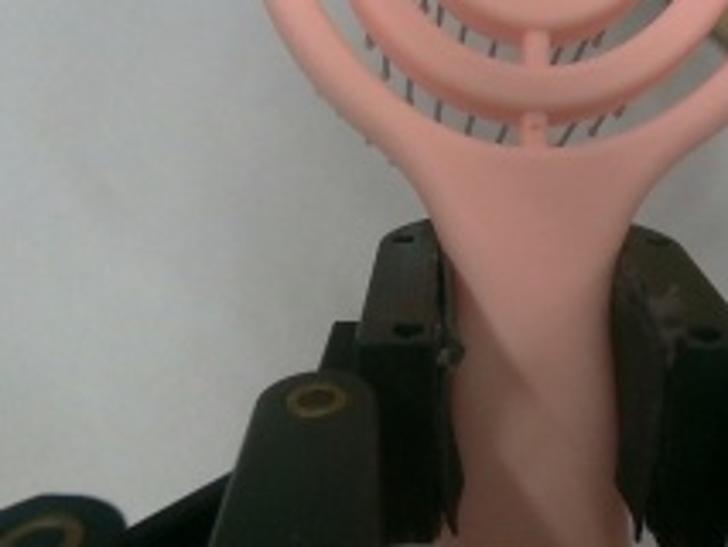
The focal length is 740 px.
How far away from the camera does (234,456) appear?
0.156m

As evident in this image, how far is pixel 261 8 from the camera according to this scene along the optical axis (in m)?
0.187

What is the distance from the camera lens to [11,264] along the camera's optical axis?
0.559 feet

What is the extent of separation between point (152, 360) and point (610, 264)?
112 mm

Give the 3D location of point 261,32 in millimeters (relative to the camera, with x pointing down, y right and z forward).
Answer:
(-59, -25, 185)

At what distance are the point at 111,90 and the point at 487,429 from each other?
0.139 meters

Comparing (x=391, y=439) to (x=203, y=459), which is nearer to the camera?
(x=391, y=439)

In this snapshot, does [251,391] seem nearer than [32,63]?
Yes

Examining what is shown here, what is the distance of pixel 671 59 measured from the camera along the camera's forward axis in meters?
0.071

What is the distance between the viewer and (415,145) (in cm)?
7.5

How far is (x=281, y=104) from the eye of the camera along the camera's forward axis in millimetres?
179

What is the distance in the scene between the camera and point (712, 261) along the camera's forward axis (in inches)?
6.40

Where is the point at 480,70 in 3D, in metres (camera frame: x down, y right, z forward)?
(-0.020, 0.012, 0.071)

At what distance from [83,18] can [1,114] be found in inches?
1.20

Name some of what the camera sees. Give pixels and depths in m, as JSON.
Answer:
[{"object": "pink hairbrush", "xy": [541, 94], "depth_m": 0.071}]

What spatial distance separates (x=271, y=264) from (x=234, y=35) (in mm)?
60

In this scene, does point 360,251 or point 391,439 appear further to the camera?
point 360,251

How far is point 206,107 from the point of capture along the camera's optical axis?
7.06 inches
